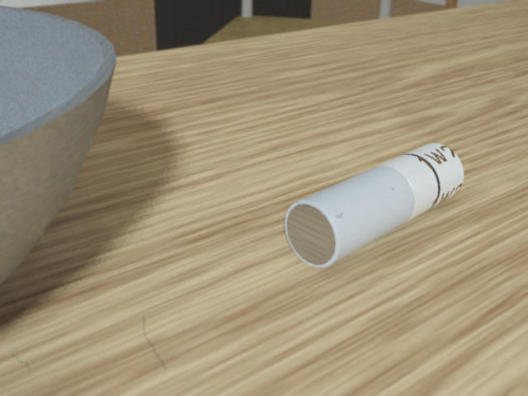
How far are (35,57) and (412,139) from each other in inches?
6.61

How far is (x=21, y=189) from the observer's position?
0.108 metres

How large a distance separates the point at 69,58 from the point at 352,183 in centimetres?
9.1

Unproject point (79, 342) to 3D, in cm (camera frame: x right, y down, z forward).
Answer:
(-4.5, 3.5, 15.5)

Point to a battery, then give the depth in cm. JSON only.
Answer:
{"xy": [371, 204], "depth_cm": 18.9}

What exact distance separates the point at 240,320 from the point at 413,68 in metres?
0.287

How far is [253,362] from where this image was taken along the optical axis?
0.150 m

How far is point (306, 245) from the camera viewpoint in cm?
18.8

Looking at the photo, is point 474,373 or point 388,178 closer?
point 474,373

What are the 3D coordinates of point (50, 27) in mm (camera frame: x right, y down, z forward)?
(-64, -51, 191)

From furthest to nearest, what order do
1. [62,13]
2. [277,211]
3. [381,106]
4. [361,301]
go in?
[62,13], [381,106], [277,211], [361,301]

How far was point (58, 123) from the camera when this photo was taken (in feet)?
0.366

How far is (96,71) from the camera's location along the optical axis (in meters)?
0.159

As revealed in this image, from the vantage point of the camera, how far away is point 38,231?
0.423 ft

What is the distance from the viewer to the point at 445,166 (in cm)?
21.6

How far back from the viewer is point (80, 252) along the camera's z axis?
19.3cm

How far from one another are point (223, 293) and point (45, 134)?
81 mm

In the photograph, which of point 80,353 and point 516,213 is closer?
point 80,353
